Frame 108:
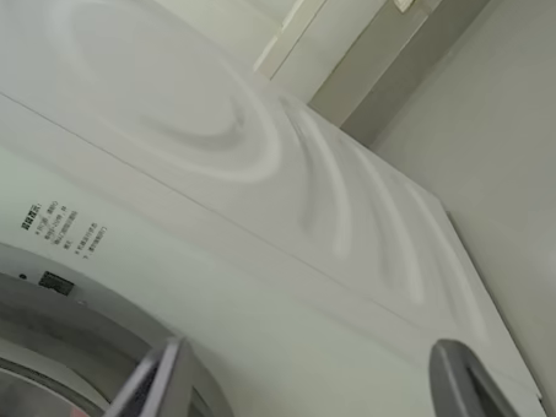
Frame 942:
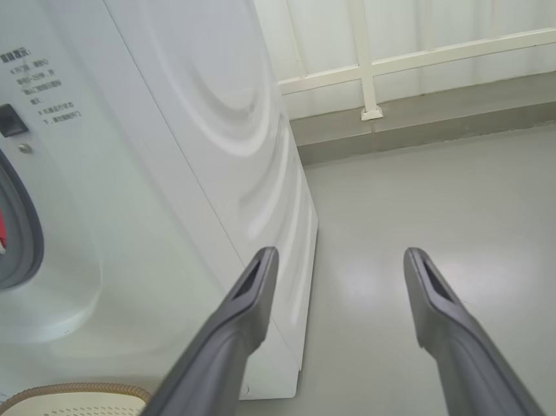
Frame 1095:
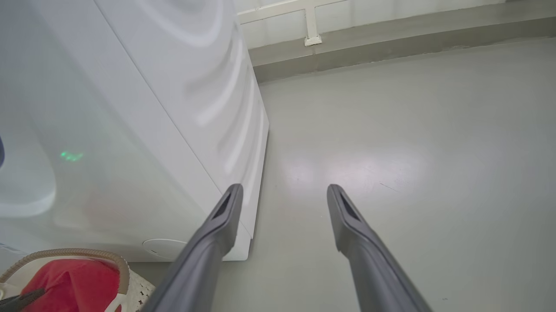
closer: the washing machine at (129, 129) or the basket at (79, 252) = The washing machine.
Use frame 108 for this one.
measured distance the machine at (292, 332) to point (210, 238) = 98 millimeters.
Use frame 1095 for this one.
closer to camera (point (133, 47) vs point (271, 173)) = Point (133, 47).
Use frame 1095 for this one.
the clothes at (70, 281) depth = 296 millimeters.
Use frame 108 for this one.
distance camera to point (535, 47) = 903 millimeters.
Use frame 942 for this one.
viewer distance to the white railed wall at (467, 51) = 855 millimeters.
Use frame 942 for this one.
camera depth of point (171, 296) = 333 millimeters.
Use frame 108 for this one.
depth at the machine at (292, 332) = 443 millimeters.
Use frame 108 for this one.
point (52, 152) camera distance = 376 millimeters.
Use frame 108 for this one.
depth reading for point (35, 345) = 377 millimeters.
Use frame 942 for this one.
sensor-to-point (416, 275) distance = 81 millimeters.
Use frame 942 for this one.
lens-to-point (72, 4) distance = 201 millimeters.
